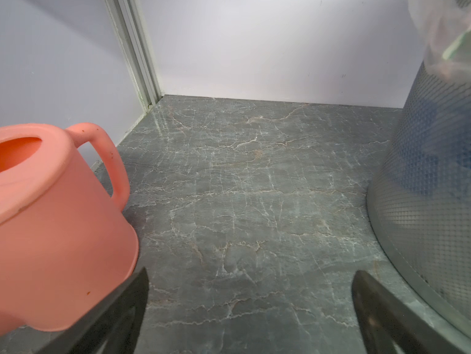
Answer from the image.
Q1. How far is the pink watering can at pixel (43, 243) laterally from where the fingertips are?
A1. Around 0.113m left.

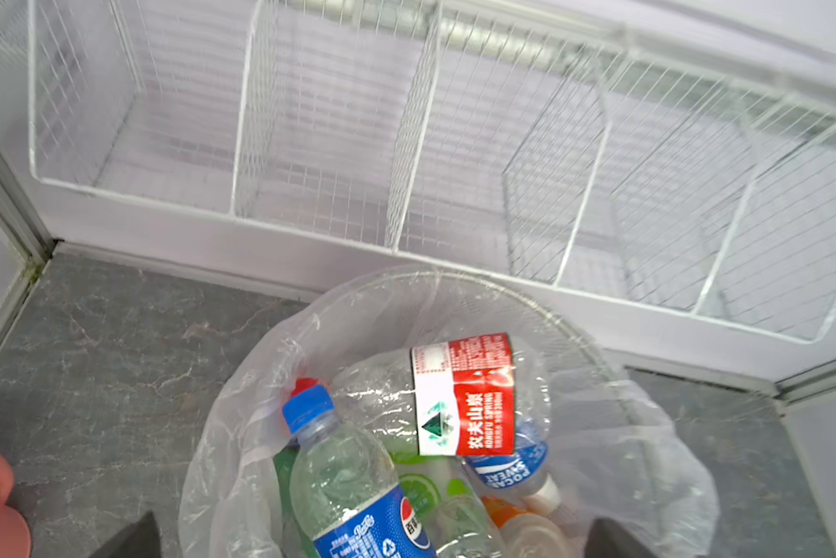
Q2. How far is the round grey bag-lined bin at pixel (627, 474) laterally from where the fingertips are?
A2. Around 0.177m right.

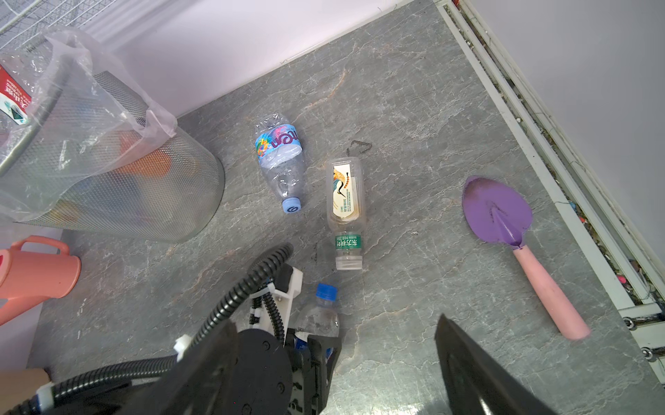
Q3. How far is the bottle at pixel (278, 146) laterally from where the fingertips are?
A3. Around 0.108m left.

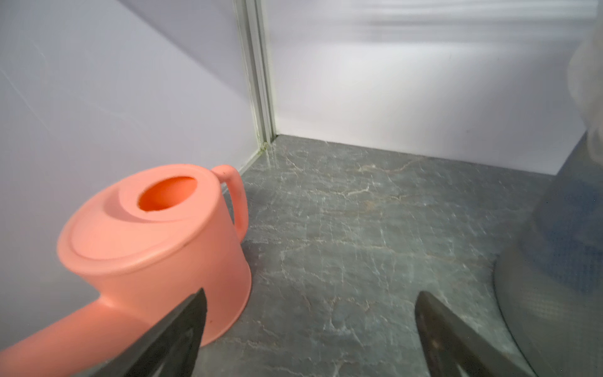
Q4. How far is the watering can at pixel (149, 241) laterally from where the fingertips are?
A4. Around 0.089m left.

